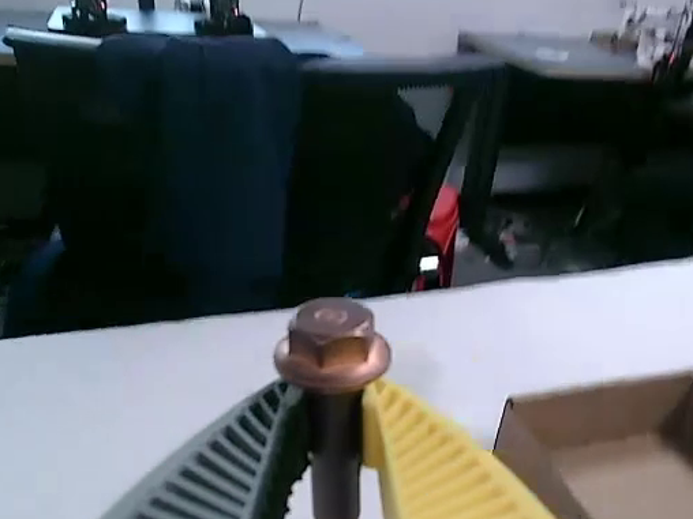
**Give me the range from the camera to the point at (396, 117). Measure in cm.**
Roughly 72.3 cm.

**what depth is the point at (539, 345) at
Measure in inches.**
Roughly 18.7 in.

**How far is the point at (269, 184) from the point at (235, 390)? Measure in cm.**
Roughly 25.5 cm.

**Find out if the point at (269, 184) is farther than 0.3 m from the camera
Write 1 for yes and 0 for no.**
1

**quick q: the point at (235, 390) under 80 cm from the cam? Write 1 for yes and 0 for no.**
1

